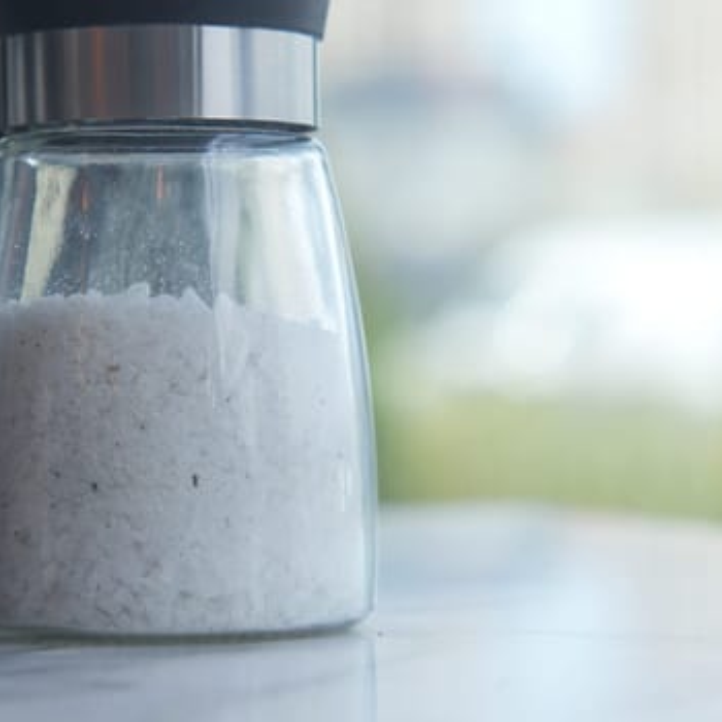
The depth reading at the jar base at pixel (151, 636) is 47cm.
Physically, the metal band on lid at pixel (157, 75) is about 5cm in length.
